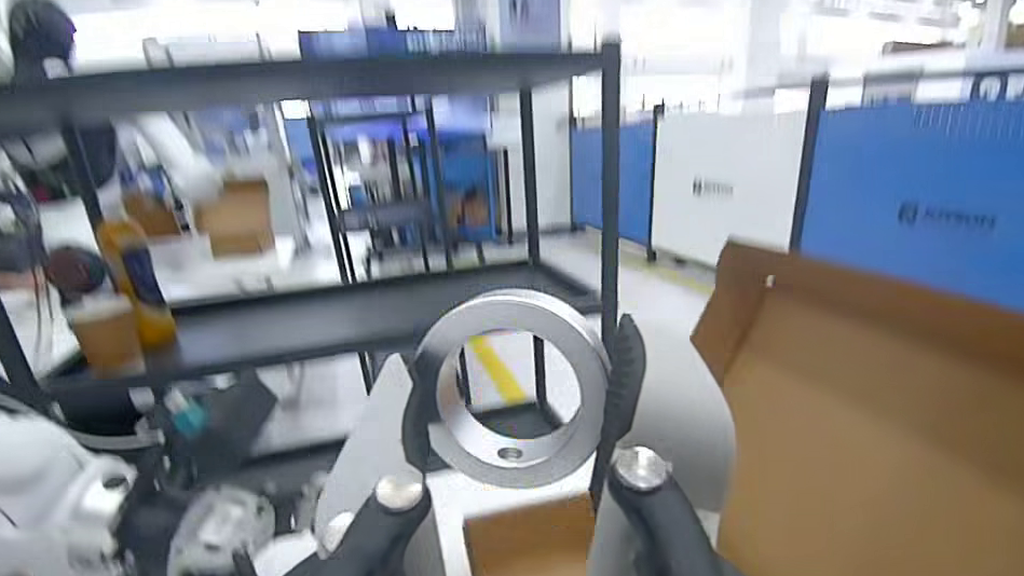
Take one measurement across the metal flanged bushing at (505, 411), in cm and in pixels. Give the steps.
Real size ≈ 4.9 cm
Opposite edges: (496, 485), (521, 291)
Size in pixels = √((521 - 496)² + (485 - 291)²) = 196 px
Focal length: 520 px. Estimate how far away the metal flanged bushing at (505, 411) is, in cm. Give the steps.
Depth = focal length × real size / size in pixels = 520 × 4.9 / 196 = 13.0 cm
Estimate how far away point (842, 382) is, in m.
0.352
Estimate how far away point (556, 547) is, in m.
0.482
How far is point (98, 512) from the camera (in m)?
0.314
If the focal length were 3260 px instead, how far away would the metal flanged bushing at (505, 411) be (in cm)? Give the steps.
Depth = focal length × real size / size in pixels = 3260 × 4.9 / 196 = 81.5 cm
